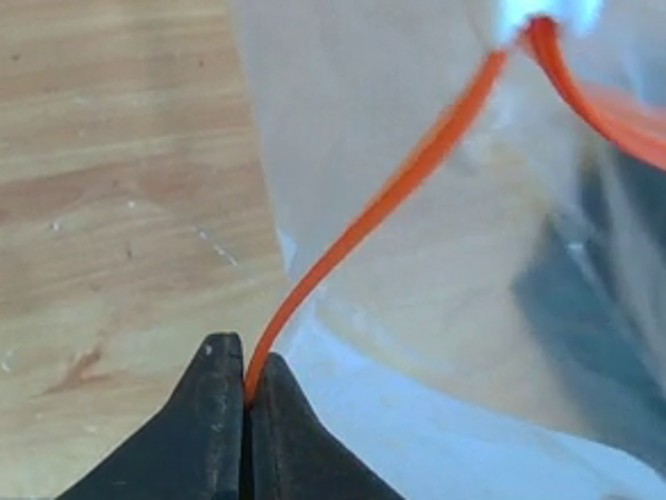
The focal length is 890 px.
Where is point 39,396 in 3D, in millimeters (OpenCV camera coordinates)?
(-100, 50, 295)

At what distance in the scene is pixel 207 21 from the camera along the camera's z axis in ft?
1.109

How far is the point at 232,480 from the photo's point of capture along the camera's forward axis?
0.093 m

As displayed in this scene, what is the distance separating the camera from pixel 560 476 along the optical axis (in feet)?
1.362

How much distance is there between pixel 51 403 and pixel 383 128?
17.7 cm

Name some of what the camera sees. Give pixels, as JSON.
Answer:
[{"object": "zipper", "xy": [385, 192]}]

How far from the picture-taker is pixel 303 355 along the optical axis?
35.6 centimetres

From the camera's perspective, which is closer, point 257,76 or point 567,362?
point 257,76

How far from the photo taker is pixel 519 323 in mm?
413

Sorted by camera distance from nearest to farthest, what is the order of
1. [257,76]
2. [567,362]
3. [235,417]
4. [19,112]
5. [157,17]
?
[235,417], [19,112], [157,17], [257,76], [567,362]

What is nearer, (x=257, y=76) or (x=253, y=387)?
(x=253, y=387)

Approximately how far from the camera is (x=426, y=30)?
1.282ft

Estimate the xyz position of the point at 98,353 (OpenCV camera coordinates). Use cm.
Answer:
(-8.3, 3.6, 30.7)

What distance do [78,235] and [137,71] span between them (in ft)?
0.211

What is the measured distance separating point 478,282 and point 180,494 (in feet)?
1.084

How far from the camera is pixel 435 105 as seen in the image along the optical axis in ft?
1.283

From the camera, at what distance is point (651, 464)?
44.6 cm
